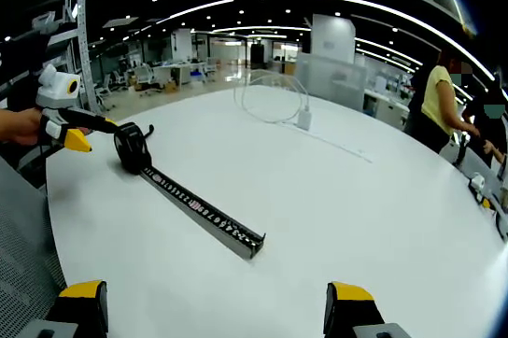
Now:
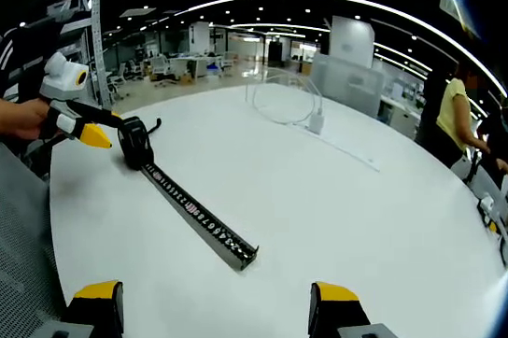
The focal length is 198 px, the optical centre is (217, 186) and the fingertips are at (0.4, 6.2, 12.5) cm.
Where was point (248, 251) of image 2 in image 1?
[255, 239]
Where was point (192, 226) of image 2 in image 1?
[198, 222]
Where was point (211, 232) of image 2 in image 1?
[217, 226]
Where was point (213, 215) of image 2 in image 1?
[217, 209]
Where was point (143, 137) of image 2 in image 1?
[140, 142]
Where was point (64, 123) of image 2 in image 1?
[52, 129]
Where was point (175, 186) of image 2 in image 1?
[176, 186]
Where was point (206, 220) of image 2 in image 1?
[211, 215]
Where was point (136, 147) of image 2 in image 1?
[134, 151]
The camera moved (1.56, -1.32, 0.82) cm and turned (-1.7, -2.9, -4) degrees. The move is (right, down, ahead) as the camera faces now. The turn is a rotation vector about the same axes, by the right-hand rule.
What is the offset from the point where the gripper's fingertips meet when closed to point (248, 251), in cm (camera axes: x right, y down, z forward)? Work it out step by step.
In image 1: (255, 239)
Lens distortion: too large to triangulate
Estimated depth ≈ 19.7 cm
Right of the camera ≈ 3.2 cm
Down from the camera ≈ 6.8 cm
From the fingertips = (right, down, depth) − fingertips = (3.2, 6.8, 19.7) − (0.4, 6.2, 12.5) = (2.8, 0.6, 7.2) cm
Between the fingers? no
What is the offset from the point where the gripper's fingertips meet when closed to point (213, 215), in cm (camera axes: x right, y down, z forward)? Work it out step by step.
In image 1: (217, 209)
Lens distortion: small
Corrected for the turn = (217, 209) rotated by (1.7, 2.9, 4) degrees = (226, 203)
Shift in x = 226 − 213 = 13 px
Pixels from centre = 226 − 217 = 9 px
Depth = (focal length × move right − pixels from centre × move ahead) ÷ shift = (198 × 1.56 − 9 × 0.82) ÷ 13 = (308.88 − 7.38) ÷ 13 = 301.5 ÷ 13 = 23.2 cm
Right of the camera = (x − centre x) × depth ÷ focal length = (213 − 217) × 23.2 ÷ 198 = -0.5 cm
Down from the camera = (y − centre y) × depth ÷ focal length = (215 − 186) × 23.2 ÷ 198 = 3.4 cm
From the fingertips = (right, down, depth) − fingertips = (-0.5, 3.4, 23.2) − (0.4, 6.2, 12.5) = (-0.9, -2.8, 10.7) cm
Between the fingers? no
